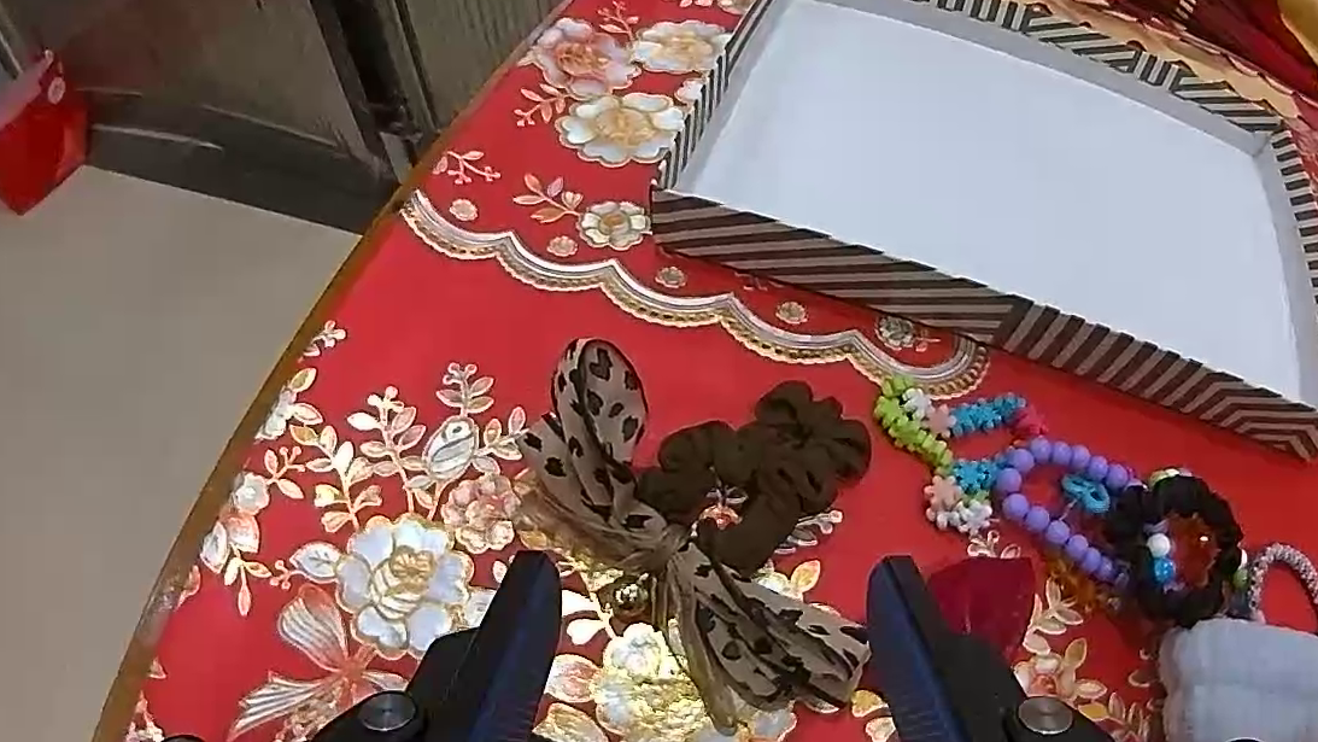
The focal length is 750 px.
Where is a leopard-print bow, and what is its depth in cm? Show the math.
Pixel: (750, 644)
Edge pixels: (548, 413), (802, 701)
Span in pixels = sqrt((802 - 548)^2 + (701 - 413)^2) = 384 px
Actual span: about 12.3 cm
Distance from the camera = focal length * actual span / span in pixels = 750 * 12.3 / 384 = 24.0 cm
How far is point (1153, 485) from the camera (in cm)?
24.4
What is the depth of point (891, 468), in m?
0.27
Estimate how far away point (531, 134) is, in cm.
34.0
